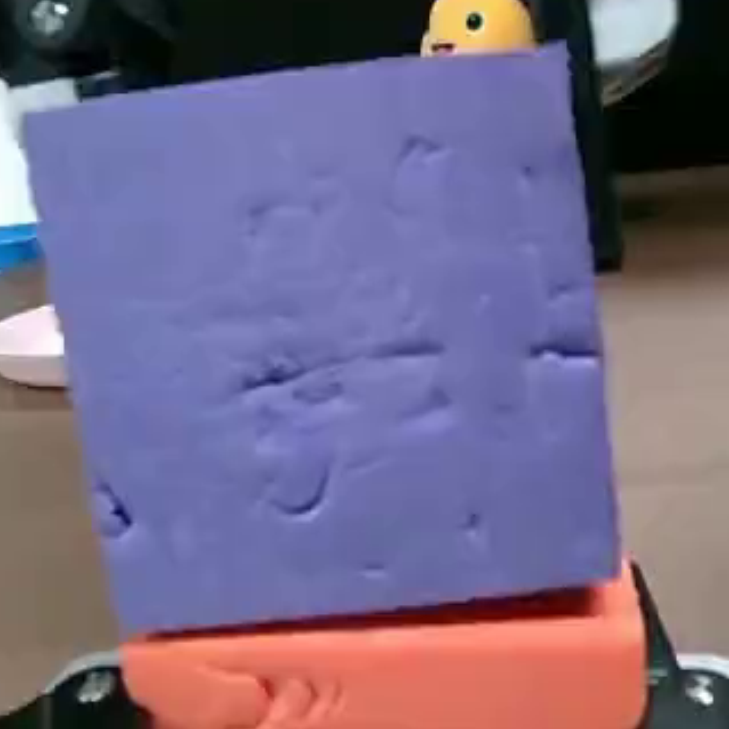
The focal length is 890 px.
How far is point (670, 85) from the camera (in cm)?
134.2
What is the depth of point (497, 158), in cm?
9.1
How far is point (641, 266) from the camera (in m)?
0.628
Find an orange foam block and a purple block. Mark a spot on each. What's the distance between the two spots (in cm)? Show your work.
Orange foam block: pixel (458, 723), depth ≈ 9.9 cm
Purple block: pixel (321, 273), depth ≈ 9.2 cm
Gap in the image plane ≈ 5.2 cm
Depth gap = 9.9 − 9.2 = 0.7 cm
Straight-line distance = √(gap in the image plane² + depth gap²) = √(5.2² + 0.7²) = 5.2 cm
